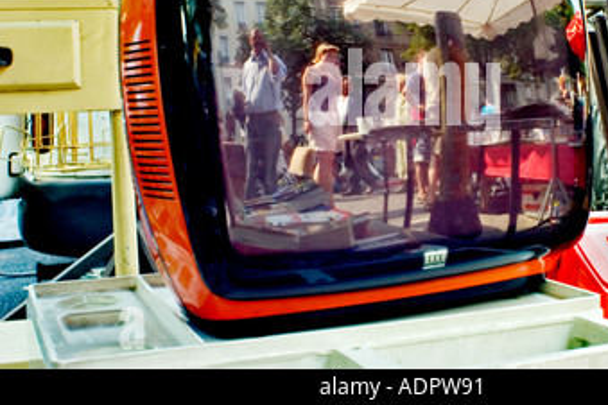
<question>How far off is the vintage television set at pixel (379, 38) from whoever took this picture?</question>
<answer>115.9 centimeters</answer>
